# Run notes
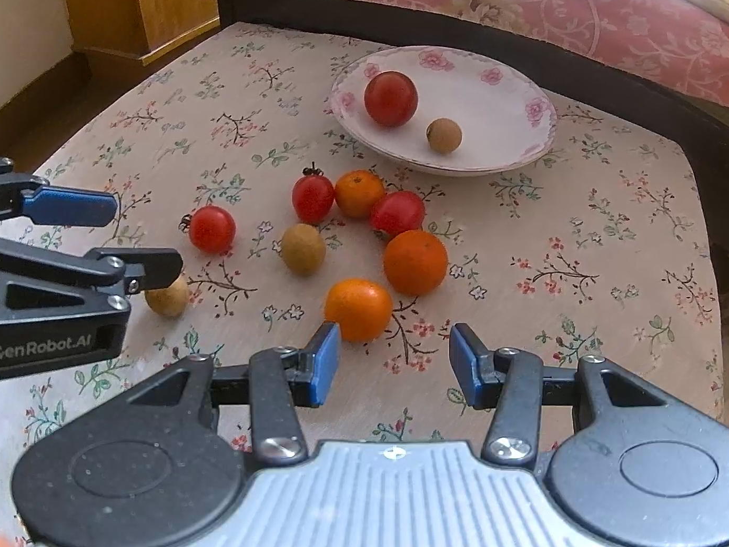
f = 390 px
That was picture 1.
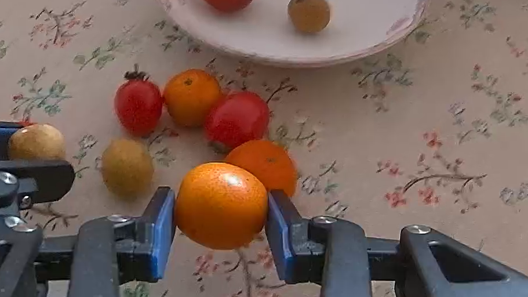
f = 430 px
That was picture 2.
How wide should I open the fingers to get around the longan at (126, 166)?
3 centimetres

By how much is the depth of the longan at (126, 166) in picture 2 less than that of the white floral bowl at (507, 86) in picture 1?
13 centimetres

